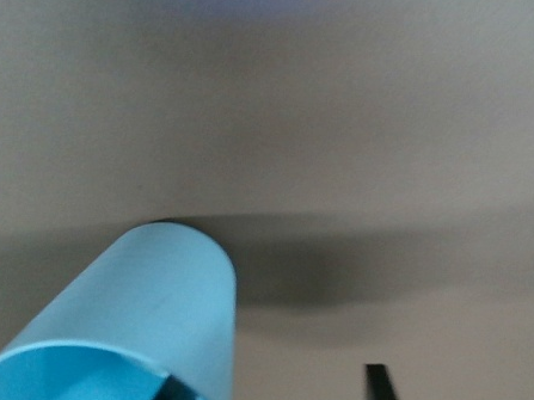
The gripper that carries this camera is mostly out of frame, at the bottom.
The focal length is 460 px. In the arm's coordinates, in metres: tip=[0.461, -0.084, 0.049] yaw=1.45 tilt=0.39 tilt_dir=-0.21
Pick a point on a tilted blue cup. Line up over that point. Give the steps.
Tilted blue cup: pixel (134, 326)
Going straight down, the gripper lands at: (290, 286)
Offset right in the picture: about -0.038 m
Offset up in the picture: about 0.041 m, after correcting for the viewing angle (in raw pixels, the point is below the landing spot)
Picture right, in the arm's axes = (cos(yaw), sin(yaw)) = (cos(1.45), sin(1.45)) = (0.121, 0.993)
Picture up, in the arm's axes = (-sin(yaw), cos(yaw)) = (-0.993, 0.121)
Move = offset right * picture right + offset up * picture up = -0.038 * (0.121, 0.993) + 0.041 * (-0.993, 0.121) = (-0.045, -0.033) m
New position = tip + move = (0.461, -0.084) + (-0.045, -0.033) = (0.416, -0.117) m
Distance to move = sqrt((-0.045)^2 + (-0.033)^2) = 0.056 m
Lined up already (within 0.02 m)? 0.056 >= 0.02, so no
